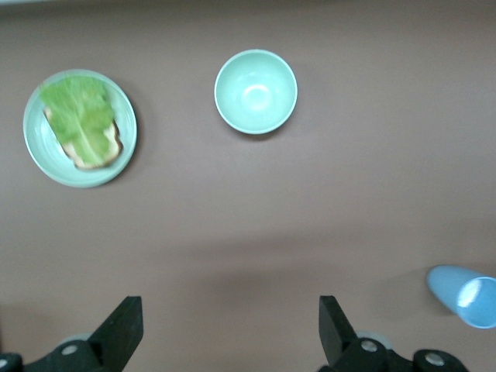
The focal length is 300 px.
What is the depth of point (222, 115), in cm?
50.0
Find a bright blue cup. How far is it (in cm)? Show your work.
Pixel: (476, 292)
Opposite edges: (457, 314), (471, 271)
Size in pixels = √((471 − 457)² + (314 − 271)²) = 45 px
Real size ≈ 7.4 cm
Depth = focal length × real size ÷ size in pixels = 300 × 7.4 ÷ 45 = 49.3 cm
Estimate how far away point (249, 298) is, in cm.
55.9
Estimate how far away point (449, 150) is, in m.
0.54
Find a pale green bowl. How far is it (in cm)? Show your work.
Pixel: (256, 91)
Opposite edges: (255, 49), (255, 133)
Size in pixels = 133 − 49 = 84 px
Real size ≈ 13.9 cm
Depth = focal length × real size ÷ size in pixels = 300 × 13.9 ÷ 84 = 49.6 cm
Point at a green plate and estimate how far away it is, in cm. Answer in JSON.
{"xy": [47, 153], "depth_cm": 54.1}
